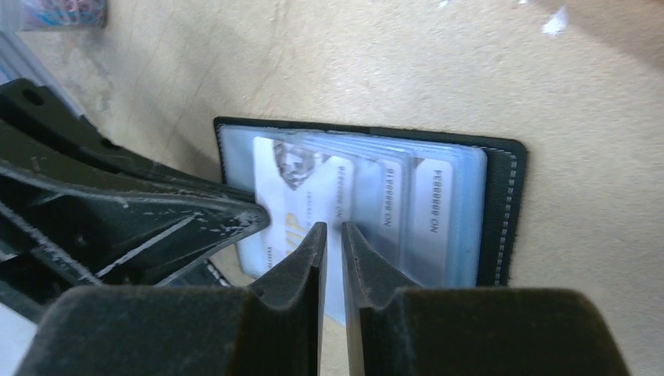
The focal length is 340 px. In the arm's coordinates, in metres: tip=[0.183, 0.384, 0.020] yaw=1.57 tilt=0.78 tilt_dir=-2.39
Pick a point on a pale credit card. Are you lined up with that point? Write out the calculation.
Pale credit card: pixel (303, 175)
Spot straight below the gripper: (341, 224)
Offset right in the image ≈ -0.020 m
Offset up in the image ≈ 0.020 m
Image right, in the arm's axes = (cos(yaw), sin(yaw)) = (cos(1.57), sin(1.57)) = (0.001, 1.000)
Image up, in the arm's axes = (-sin(yaw), cos(yaw)) = (-1.000, 0.001)
Move = offset right * image right + offset up * image up = -0.020 * (0.001, 1.000) + 0.020 * (-1.000, 0.001) = (-0.020, -0.020) m
Goal = tip + move = (0.183, 0.384) + (-0.020, -0.020) = (0.163, 0.364) m
Length of the move = sqrt((-0.020)^2 + (-0.020)^2) = 0.028 m
Lined up (within 0.02 m)? 0.028 >= 0.02, so no
